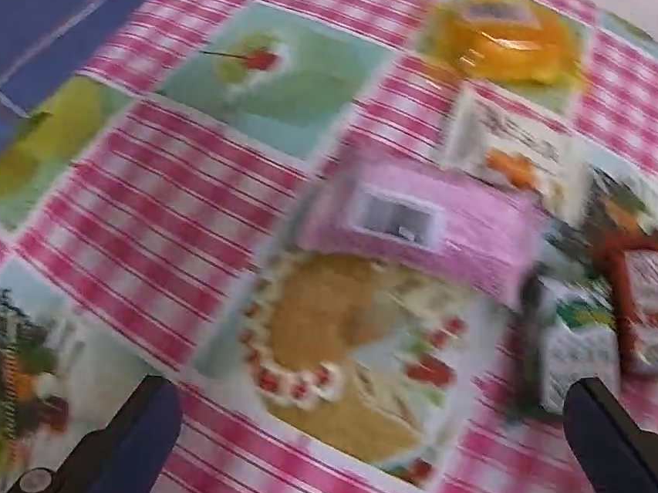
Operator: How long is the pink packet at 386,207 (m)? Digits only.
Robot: 0.112
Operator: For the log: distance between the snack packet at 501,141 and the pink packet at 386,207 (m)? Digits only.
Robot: 0.091
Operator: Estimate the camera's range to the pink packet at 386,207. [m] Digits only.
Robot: 0.210
